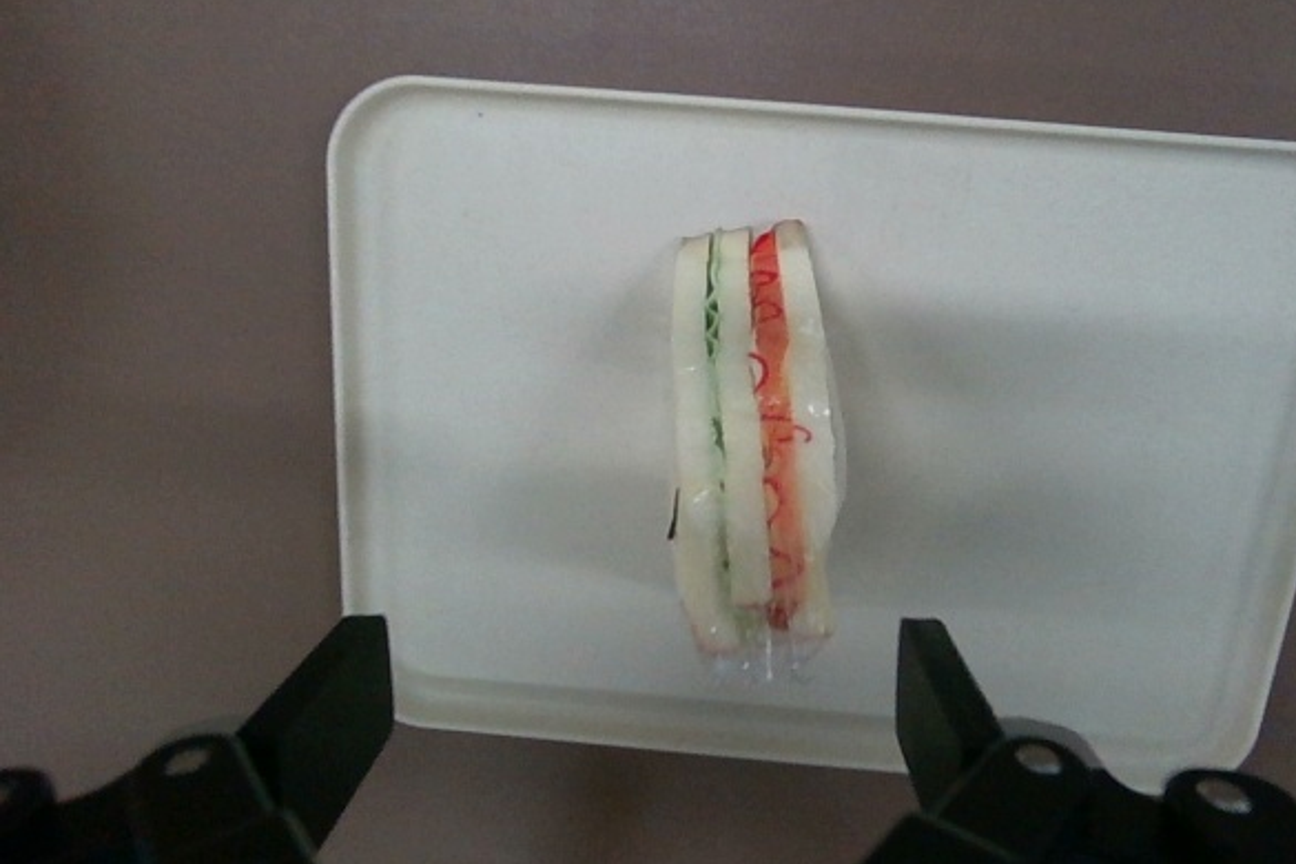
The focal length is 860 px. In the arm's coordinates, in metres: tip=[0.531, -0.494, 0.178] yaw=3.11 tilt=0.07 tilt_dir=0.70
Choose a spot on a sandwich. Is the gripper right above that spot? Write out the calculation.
Sandwich: at (749, 455)
Going straight down, the gripper lands at: (688, 465)
Gap right in the image ~ 0.018 m
Gap up in the image ~ 0.003 m
Image right, in the arm's axes = (cos(yaw), sin(yaw)) = (cos(3.11), sin(3.11)) = (-1.000, 0.032)
Image up, in the arm's axes = (-sin(yaw), cos(yaw)) = (-0.032, -1.000)
Move = gap right * image right + gap up * image up = 0.018 * (-1.000, 0.032) + 0.003 * (-0.032, -1.000) = (-0.018, -0.002) m
New position = tip + move = (0.531, -0.494) + (-0.018, -0.002) = (0.513, -0.496) m
Length of the move = sqrt((-0.018)**2 + (-0.002)**2) = 0.018 m
Lined up (within 0.02 m)? 0.018 < 0.02, so yes
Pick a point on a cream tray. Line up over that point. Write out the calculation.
Cream tray: at (1064, 430)
Going straight down, the gripper lands at: (688, 465)
Gap right in the image ~ 0.138 m
Gap up in the image ~ -0.014 m (as if seen from straight overhead; perspective puts the point's pixel above the landing spot)
Image right, in the arm's axes = (cos(yaw), sin(yaw)) = (cos(3.11), sin(3.11)) = (-1.000, 0.032)
Image up, in the arm's axes = (-sin(yaw), cos(yaw)) = (-0.032, -1.000)
Move = gap right * image right + gap up * image up = 0.138 * (-1.000, 0.032) + (-0.014) * (-0.032, -1.000) = (-0.138, 0.018) m
New position = tip + move = (0.531, -0.494) + (-0.138, 0.018) = (0.393, -0.476) m
Length of the move = sqrt((-0.138)**2 + 0.018**2) = 0.139 m
Lined up to begin with (within 0.02 m)? 0.139 >= 0.02, so no
